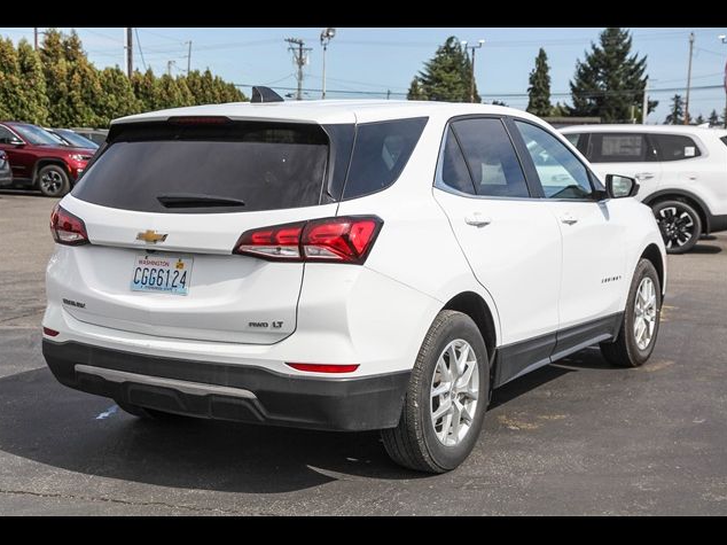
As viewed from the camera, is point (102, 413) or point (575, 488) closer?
point (575, 488)

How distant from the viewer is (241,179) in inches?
150

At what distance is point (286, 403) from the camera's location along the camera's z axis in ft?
12.0

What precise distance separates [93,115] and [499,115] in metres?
33.2

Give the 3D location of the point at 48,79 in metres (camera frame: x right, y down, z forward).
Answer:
(-12.36, -7.56, 34.32)

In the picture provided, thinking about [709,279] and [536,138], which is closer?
[536,138]

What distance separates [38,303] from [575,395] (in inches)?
216

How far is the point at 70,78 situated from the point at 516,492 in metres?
34.4

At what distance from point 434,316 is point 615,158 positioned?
1054 centimetres

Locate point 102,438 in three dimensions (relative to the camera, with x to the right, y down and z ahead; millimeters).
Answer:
(-1419, 904, 4757)

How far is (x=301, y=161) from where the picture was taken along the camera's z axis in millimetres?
3777

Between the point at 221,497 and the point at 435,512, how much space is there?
96cm

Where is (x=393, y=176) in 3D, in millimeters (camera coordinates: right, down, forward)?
(139, -440, 4000)

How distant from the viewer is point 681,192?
1336 centimetres

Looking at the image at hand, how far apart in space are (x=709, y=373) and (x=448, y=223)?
3073 millimetres

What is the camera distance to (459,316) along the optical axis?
4.17 m

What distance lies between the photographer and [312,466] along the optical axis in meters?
4.36

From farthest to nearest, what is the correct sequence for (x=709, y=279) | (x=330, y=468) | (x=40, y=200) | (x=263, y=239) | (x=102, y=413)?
(x=40, y=200)
(x=709, y=279)
(x=102, y=413)
(x=330, y=468)
(x=263, y=239)

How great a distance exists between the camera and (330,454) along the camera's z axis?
14.9 ft

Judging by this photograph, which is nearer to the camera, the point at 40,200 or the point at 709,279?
the point at 709,279

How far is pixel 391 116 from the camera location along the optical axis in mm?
4179

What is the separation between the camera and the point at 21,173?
67.2 ft

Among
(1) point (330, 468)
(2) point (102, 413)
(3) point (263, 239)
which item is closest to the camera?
(3) point (263, 239)
